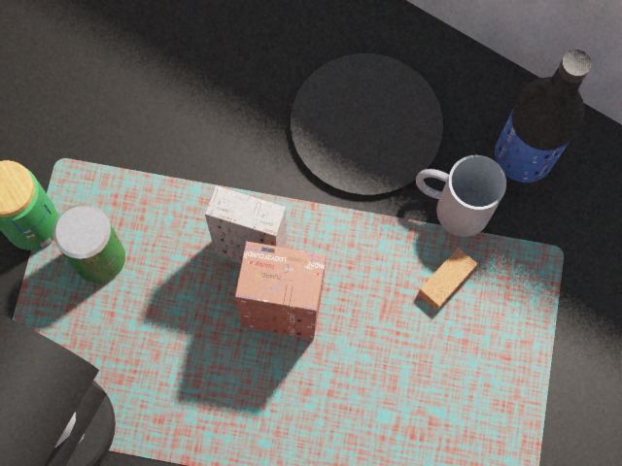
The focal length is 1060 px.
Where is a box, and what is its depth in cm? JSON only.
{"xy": [280, 289], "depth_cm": 116.5}
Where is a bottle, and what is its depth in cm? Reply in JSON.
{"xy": [542, 124], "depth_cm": 118.3}
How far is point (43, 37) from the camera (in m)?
1.428
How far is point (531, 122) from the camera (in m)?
1.191
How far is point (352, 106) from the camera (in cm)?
140.1
